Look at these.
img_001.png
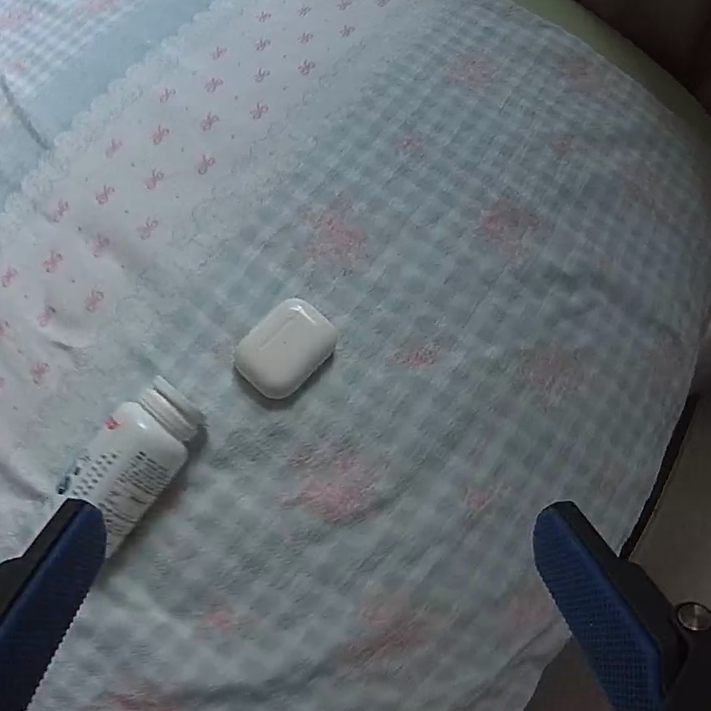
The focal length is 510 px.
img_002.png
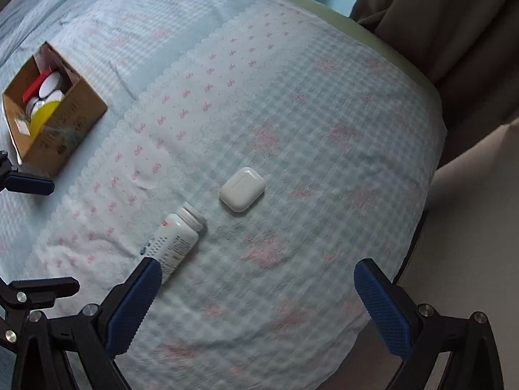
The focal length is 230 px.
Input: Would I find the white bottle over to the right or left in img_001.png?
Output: left
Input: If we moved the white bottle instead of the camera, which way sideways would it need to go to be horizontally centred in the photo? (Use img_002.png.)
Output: right
